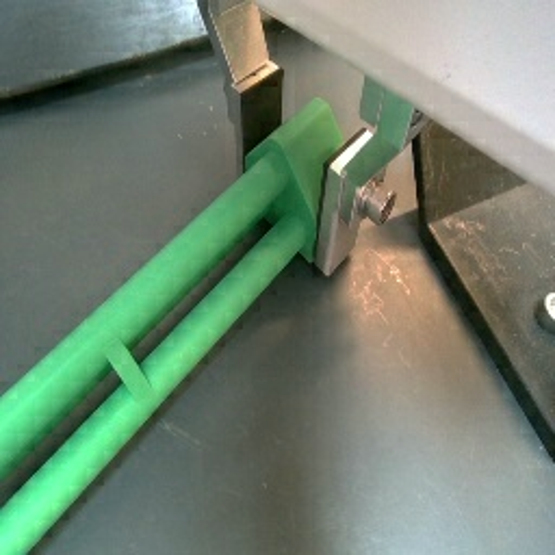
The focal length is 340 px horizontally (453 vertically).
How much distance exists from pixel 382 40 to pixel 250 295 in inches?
3.17

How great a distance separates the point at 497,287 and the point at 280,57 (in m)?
0.16

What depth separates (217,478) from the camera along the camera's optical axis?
11.0 cm

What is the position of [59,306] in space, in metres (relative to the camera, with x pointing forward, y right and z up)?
(0.141, -0.088, -0.008)

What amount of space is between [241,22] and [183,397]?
108 millimetres

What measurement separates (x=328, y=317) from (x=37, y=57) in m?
0.20

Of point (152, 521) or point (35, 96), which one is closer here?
point (152, 521)

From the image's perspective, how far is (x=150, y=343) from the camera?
0.13 meters

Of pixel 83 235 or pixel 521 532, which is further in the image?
pixel 83 235

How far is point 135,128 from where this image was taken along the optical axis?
0.629 feet

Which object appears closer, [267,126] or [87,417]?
[87,417]

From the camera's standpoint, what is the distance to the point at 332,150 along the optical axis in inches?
5.36

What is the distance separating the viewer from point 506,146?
0.06 meters

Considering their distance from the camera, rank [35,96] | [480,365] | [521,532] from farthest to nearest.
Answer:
[35,96]
[480,365]
[521,532]

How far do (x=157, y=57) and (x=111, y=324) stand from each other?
0.522ft

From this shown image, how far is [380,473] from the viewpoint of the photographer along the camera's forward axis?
109mm

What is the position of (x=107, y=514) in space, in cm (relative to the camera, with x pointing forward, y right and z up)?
(10.6, -5.2, -5.6)

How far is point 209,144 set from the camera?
0.18 meters

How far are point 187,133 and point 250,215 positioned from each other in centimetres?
8.5

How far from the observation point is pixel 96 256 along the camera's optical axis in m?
0.15

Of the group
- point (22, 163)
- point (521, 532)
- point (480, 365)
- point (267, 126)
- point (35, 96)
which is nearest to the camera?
point (521, 532)

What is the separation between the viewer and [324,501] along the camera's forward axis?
106 mm

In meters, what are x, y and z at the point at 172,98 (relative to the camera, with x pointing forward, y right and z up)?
(0.203, -0.059, 0.082)
